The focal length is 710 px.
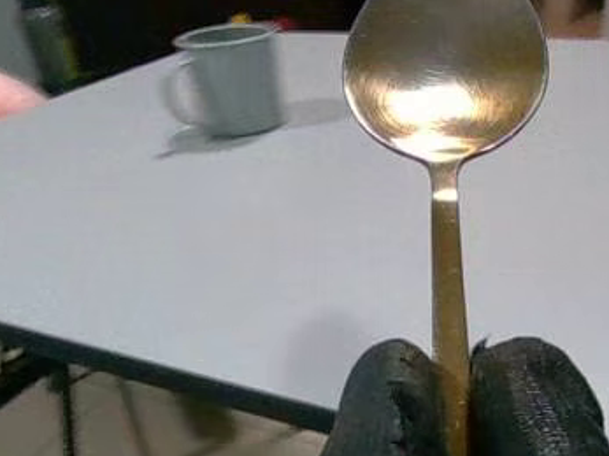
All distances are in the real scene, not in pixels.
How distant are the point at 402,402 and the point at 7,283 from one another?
405 millimetres

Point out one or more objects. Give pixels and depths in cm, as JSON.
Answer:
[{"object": "gold-coloured metal spoon", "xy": [444, 57], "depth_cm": 14.0}]

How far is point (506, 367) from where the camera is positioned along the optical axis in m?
0.082

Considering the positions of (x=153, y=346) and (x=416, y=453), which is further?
(x=153, y=346)

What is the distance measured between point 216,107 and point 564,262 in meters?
0.328

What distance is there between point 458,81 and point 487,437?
0.083 m

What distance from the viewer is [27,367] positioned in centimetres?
78.9

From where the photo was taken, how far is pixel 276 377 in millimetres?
312

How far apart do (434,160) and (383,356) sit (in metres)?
0.062

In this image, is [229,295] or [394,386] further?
[229,295]

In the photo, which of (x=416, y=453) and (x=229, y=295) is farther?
(x=229, y=295)

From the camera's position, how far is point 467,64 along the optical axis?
13.9 centimetres

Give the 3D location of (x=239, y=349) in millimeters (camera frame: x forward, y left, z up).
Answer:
(338, 30, -58)

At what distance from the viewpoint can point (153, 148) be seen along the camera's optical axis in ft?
2.019

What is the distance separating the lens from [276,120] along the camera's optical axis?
2.047 ft

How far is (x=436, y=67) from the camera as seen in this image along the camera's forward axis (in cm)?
14.0

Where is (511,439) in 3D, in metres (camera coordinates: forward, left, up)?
(0.069, -0.021, -0.022)

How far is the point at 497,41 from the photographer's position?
138 mm
